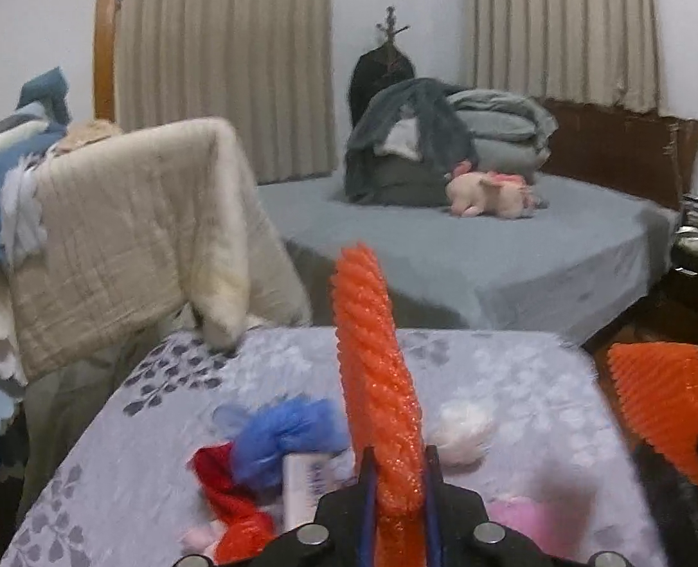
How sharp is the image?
It is somewhat soft and grainy, with blurry details.

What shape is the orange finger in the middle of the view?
It is long and upright, narrowing toward the top, with a ridged surface.

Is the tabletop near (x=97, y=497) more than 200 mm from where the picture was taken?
Yes

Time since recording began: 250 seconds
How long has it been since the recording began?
250 seconds

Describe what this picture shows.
A gripper with orange ribbed fingers is held over a leaf-patterned surface with several small colourful items on it, in a bedroom with a bed, curtains and a draped cream quilt.

